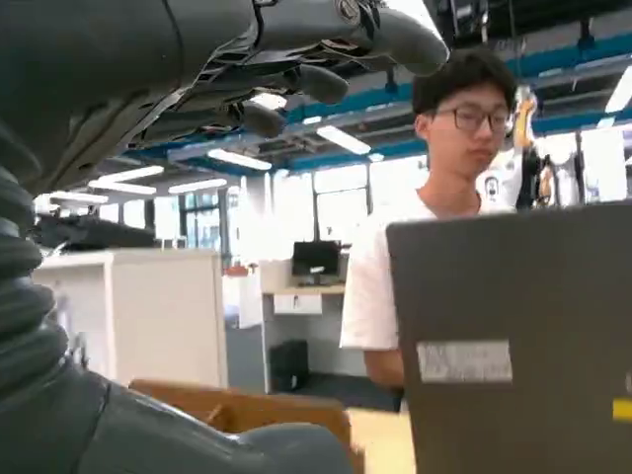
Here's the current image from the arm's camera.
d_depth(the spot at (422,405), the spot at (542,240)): 43 mm
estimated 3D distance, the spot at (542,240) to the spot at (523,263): 19 mm
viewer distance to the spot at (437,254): 304 mm
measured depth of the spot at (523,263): 286 mm
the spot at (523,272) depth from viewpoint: 286 mm
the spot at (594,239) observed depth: 271 mm
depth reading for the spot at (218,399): 302 mm
